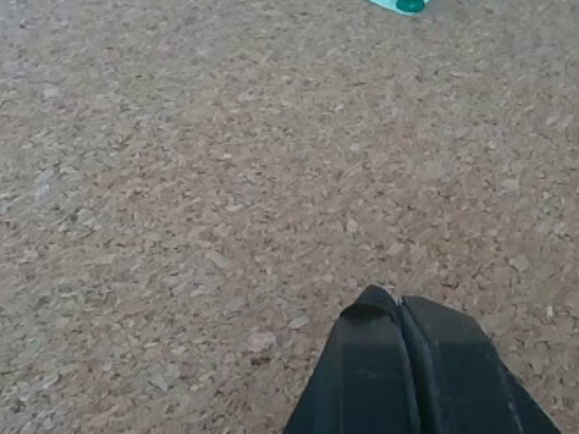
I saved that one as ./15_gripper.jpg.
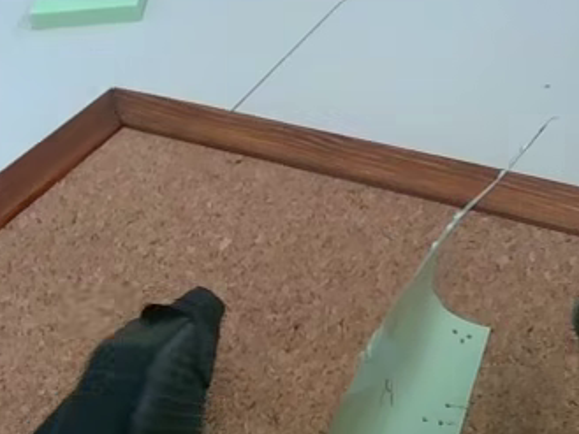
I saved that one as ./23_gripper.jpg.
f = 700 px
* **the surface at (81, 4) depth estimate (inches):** 13.2
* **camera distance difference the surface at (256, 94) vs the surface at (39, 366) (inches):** 4.3
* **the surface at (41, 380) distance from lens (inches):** 6.0
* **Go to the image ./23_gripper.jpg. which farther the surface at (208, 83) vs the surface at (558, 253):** surface at (208, 83)
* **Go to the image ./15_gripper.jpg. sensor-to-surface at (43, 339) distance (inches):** 4.3
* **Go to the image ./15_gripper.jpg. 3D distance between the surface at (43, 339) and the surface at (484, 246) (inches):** 3.0
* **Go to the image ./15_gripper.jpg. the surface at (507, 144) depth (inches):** 5.7
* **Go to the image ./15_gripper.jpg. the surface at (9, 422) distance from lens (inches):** 3.9
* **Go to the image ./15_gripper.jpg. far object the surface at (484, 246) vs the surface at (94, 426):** surface at (484, 246)
